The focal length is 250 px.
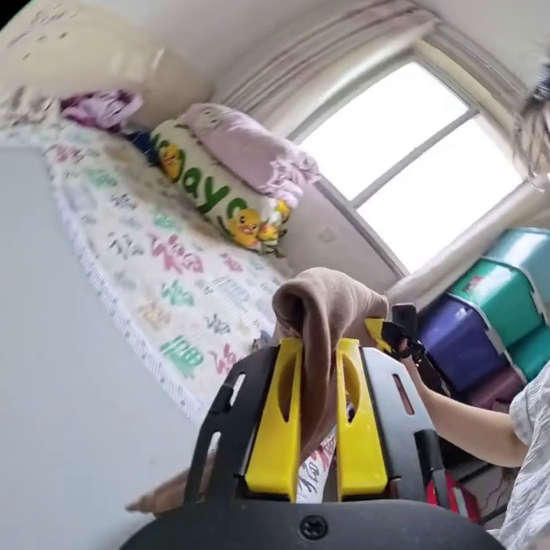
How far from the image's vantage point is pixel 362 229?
157.6 centimetres

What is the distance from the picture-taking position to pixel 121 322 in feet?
1.550

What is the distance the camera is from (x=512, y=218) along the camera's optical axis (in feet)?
3.578

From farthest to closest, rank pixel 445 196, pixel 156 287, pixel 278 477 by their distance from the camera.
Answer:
pixel 445 196, pixel 156 287, pixel 278 477

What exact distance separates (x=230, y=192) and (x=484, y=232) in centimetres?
145.1

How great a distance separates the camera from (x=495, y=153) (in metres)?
1.315

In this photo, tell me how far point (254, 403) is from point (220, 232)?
1.246 metres

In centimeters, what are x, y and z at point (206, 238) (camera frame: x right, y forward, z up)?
(-30.1, 109.8, 16.7)

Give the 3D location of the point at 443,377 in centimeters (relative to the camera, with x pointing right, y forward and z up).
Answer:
(83.1, 95.8, -47.8)

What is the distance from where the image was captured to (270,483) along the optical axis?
50 mm

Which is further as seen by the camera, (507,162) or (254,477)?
(507,162)

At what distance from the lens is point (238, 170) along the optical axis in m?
1.152

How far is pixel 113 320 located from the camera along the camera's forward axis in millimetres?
460

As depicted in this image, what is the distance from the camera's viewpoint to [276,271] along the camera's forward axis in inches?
57.00

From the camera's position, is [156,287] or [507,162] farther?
[507,162]

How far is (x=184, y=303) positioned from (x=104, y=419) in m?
0.399

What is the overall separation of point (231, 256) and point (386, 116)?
1618 millimetres

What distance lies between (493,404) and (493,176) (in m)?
1.641

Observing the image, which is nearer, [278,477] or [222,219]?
[278,477]

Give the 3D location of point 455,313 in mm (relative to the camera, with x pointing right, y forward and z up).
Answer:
(898, 1012, -152)

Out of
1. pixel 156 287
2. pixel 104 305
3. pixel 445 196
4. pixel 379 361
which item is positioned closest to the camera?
pixel 379 361

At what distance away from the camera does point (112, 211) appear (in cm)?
73.7

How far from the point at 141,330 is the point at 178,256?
0.371m
